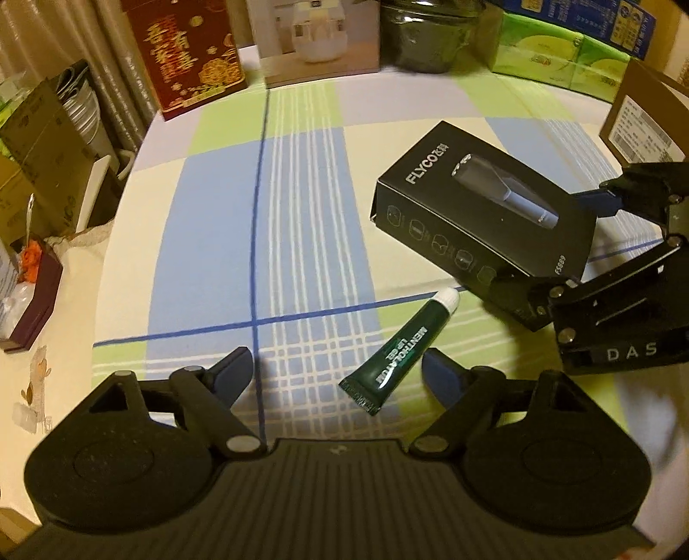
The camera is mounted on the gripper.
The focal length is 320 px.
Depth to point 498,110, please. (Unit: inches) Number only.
10.9

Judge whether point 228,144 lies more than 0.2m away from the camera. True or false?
true

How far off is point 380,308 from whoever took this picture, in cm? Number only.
18.0

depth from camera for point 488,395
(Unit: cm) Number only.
7.8

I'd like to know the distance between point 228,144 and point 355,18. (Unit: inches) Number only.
7.4

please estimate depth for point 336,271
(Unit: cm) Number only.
19.3

